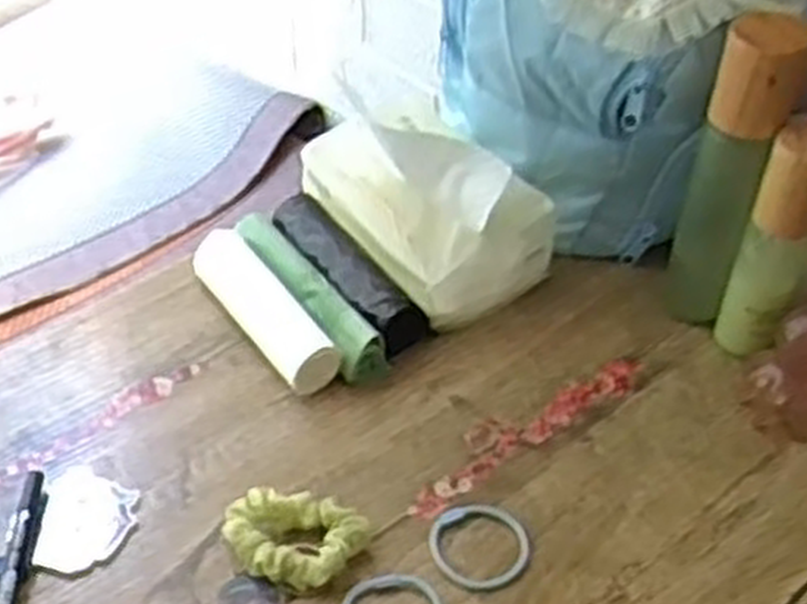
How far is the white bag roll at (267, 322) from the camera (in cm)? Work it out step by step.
Edge pixels: (204, 237), (328, 386)
Physical span ≈ 11.4 cm
Span in the image = √((328 − 204)² + (386 − 237)²) = 194 px
Focal length ≈ 1140 px
Distance = focal length × physical span ÷ span in the image = 1140 × 11.4 ÷ 194 = 67.0 cm
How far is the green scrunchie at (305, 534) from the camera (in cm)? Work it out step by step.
Edge pixels: (221, 536), (372, 536)
Physical span ≈ 7.5 cm
Span in the image = 372 − 221 = 151 px
Distance = focal length × physical span ÷ span in the image = 1140 × 7.5 ÷ 151 = 56.6 cm
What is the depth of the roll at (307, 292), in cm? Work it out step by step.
Edge pixels: (258, 213), (375, 375)
Physical span ≈ 11.9 cm
Span in the image = √((375 − 258)² + (375 − 213)²) = 200 px
Distance = focal length × physical span ÷ span in the image = 1140 × 11.9 ÷ 200 = 67.8 cm
